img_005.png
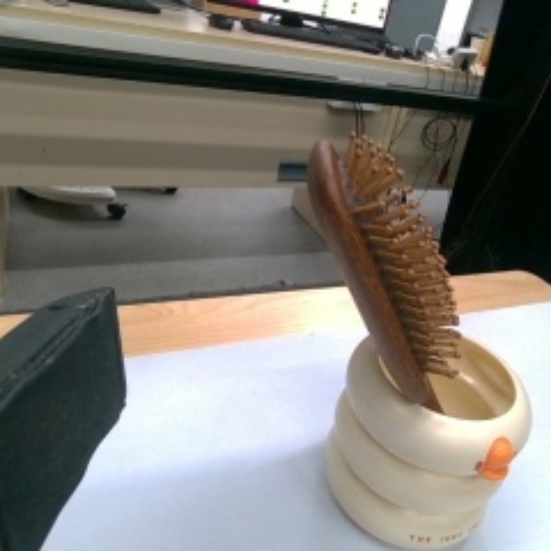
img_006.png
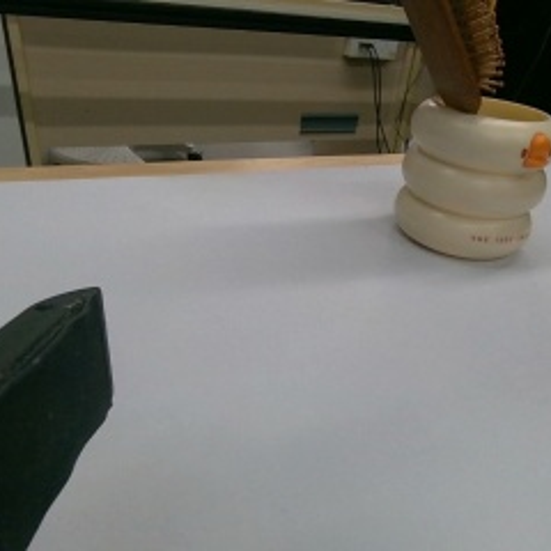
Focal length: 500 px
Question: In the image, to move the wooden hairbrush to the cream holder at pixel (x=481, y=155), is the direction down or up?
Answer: down

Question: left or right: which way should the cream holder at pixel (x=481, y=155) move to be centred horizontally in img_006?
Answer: left

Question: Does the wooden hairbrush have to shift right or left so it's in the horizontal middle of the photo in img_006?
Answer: left

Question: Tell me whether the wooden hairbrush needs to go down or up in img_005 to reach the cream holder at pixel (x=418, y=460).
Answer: down

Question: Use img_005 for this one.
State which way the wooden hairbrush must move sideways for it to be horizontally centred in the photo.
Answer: left

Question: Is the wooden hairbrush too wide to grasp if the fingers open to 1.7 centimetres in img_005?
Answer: yes

